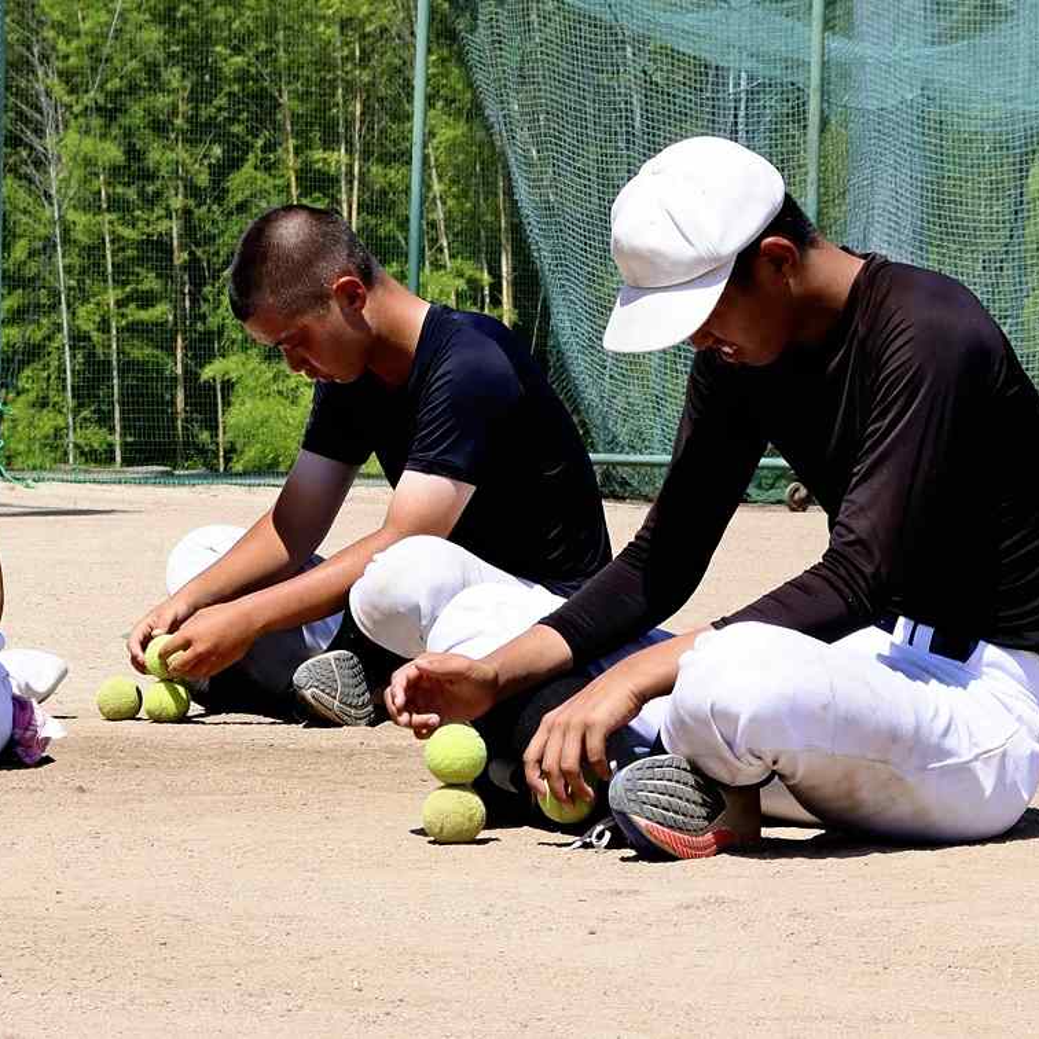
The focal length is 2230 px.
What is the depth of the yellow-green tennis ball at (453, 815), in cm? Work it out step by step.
Endpoints: (420, 814), (486, 814)
Actual span ~ 11.6 cm
Span in pixels = 486 - 420 = 66 px
Depth = focal length * actual span / span in pixels = 2230 * 11.6 / 66 = 391.9 cm
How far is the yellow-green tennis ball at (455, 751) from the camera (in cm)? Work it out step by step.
Endpoints: (423, 754), (487, 755)
Actual span ~ 11.4 cm
Span in pixels = sqrt((487 - 423)**2 + (755 - 754)**2) = 64 px
Depth = focal length * actual span / span in pixels = 2230 * 11.4 / 64 = 397.2 cm
